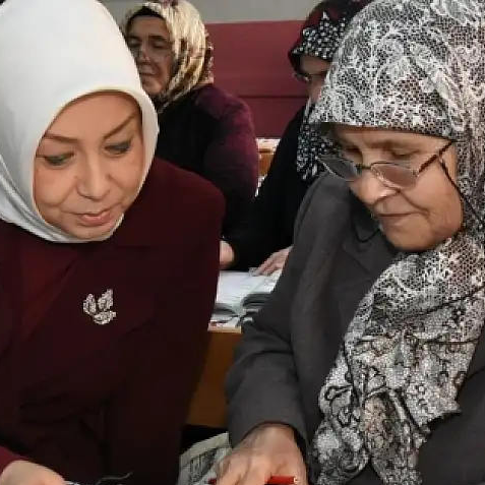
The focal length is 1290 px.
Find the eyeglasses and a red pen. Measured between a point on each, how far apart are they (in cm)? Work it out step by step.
Eyeglasses: at (380, 168), depth: about 130.9 cm
Red pen: at (270, 481), depth: about 136.0 cm
Gap in the image plane: about 34.0 cm
Depth gap = 136.0 - 130.9 = 5.1 cm
Distance = sqrt(gap in the image plane^2 + depth gap^2) = sqrt(34.0^2 + 5.1^2) = 34.4 cm
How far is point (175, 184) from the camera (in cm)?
163.3
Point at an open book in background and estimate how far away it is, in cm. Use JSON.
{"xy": [242, 293], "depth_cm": 212.9}
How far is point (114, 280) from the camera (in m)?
1.582
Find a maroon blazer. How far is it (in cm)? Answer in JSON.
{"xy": [68, 350], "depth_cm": 157.0}
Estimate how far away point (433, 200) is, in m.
1.300
